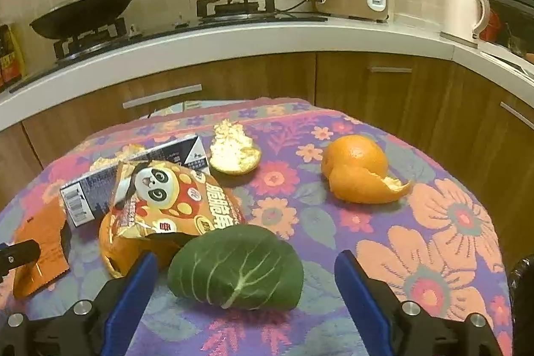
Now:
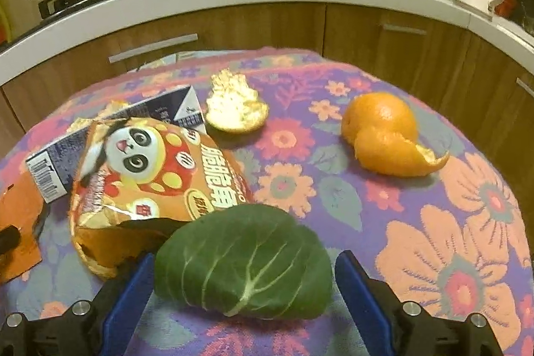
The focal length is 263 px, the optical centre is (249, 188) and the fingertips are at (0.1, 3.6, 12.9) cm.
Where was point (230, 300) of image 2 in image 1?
[228, 291]
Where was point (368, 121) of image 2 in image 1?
[341, 160]
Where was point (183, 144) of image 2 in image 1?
[192, 182]
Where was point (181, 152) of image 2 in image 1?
[191, 188]
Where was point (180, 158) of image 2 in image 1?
[190, 192]
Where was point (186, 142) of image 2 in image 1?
[195, 181]
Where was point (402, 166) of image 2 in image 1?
[370, 196]
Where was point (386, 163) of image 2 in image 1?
[356, 194]
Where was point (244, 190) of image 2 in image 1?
[240, 218]
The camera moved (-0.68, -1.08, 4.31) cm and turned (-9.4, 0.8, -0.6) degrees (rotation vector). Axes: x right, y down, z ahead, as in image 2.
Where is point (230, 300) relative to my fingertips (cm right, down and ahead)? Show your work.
Same point in image 1: (228, 291)
Lens distortion: small
With the camera's turn undone = (228, 291) rotated by (9.4, -0.8, 0.6) degrees = (225, 244)
Parallax in y = 244 − 300 = -56 px
Pixels from centre = 244 − 188 = 56 px
Depth = (focal length × move down − pixels from centre × move ahead) ÷ parallax = (263 × (-1.08) − 56 × 4.31) ÷ (-56) = (-284.04 − 241.36) ÷ (-56) = -525.4 ÷ (-56) = 9.4 cm
Right of the camera ≈ -0.7 cm
Down from the camera ≈ 4.3 cm
Offset = (right, down, depth) − fingertips = (-0.7, 4.3, 9.4) − (0.1, 3.6, 12.9) = (-0.8, 0.7, -3.5) cm
Would the fingertips close on that exact spot? maybe
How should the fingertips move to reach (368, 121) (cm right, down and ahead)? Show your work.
Same point in image 1: (341, 160)
Lens distortion: too large to triangulate
Depth by eye ≈ 16.1 cm
Right of the camera ≈ 8.1 cm
Down from the camera ≈ -4.6 cm
Offset = (right, down, depth) − fingertips = (8.1, -4.6, 16.1) − (0.1, 3.6, 12.9) = (8.0, -8.2, 3.2) cm
Would the fingertips close on that exact spot? no
